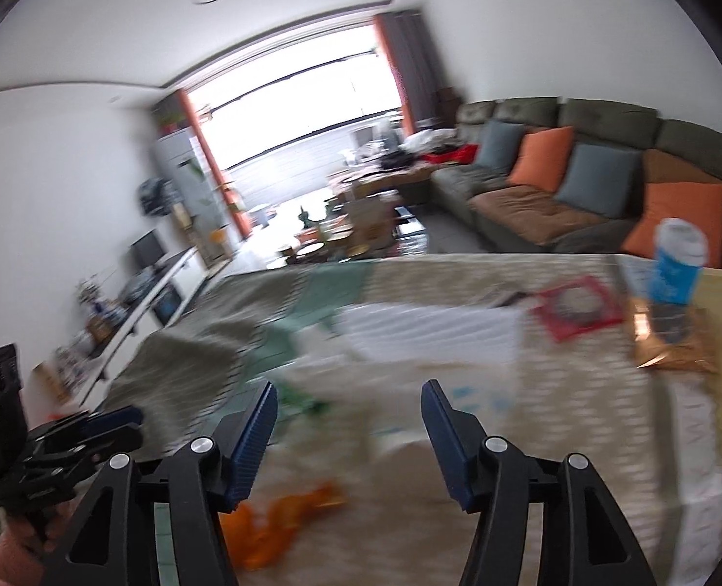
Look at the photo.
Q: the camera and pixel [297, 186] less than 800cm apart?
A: yes
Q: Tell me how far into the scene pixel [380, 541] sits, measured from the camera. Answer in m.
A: 0.121m
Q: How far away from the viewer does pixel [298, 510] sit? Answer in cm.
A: 14.0cm
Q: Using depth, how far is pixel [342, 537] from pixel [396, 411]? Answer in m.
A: 0.083m
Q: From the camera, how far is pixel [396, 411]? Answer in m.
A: 0.154m
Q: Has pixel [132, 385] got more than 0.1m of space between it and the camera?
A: yes
